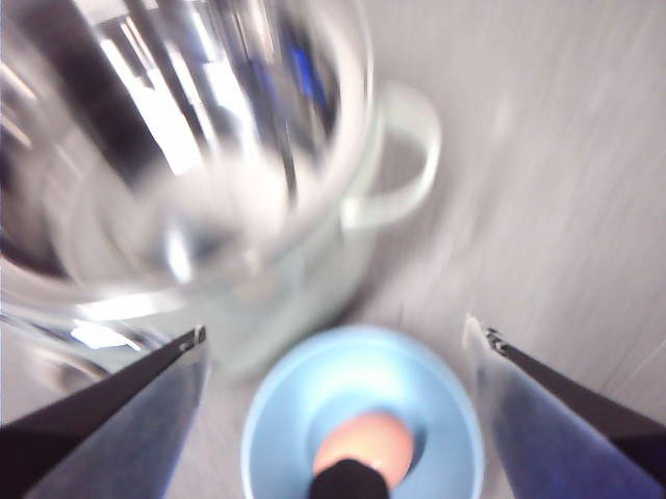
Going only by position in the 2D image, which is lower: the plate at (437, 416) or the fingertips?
The plate at (437, 416).
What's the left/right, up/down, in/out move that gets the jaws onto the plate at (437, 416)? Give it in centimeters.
Right by 5.6 cm, down by 11.6 cm, forward by 10.2 cm.
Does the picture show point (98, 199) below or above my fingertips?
Above.
